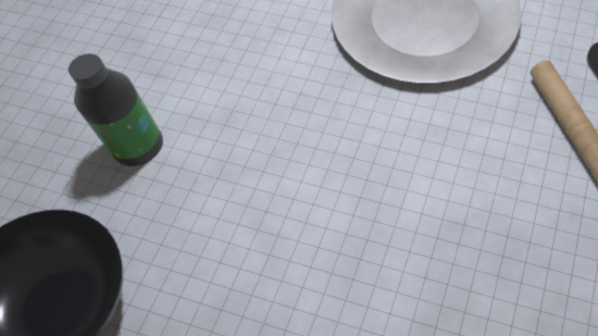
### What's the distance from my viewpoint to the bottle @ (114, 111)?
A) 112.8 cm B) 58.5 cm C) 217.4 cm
B

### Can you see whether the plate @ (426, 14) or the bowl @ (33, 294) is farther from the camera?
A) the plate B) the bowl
A

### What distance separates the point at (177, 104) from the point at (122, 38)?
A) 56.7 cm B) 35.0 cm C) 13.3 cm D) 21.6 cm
C

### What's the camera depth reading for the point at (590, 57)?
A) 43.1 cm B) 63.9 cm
B

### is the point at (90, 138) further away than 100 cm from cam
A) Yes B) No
B

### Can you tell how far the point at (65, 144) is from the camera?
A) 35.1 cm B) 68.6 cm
B

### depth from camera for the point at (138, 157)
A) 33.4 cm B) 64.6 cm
B

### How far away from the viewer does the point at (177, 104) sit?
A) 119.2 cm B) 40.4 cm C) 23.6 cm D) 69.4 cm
D

